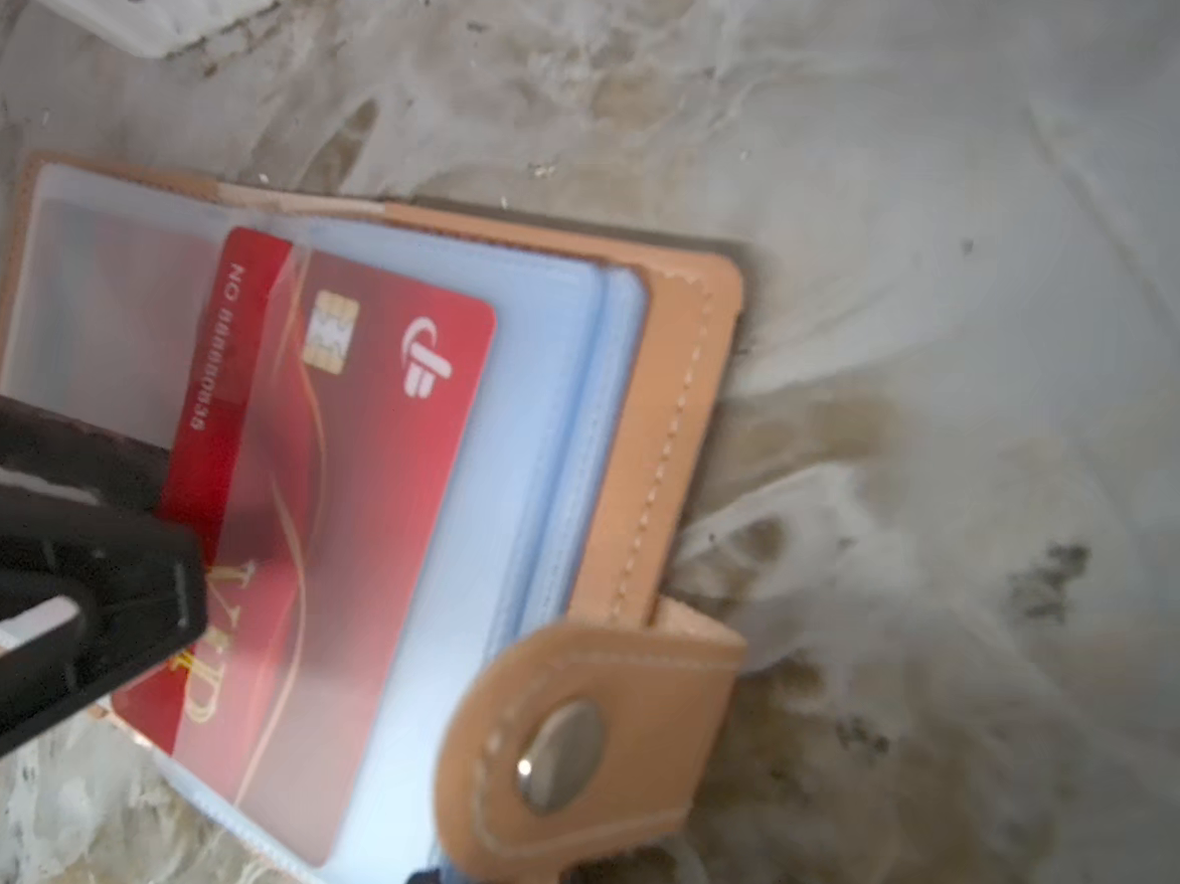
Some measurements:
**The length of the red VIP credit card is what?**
approximately 0.084m

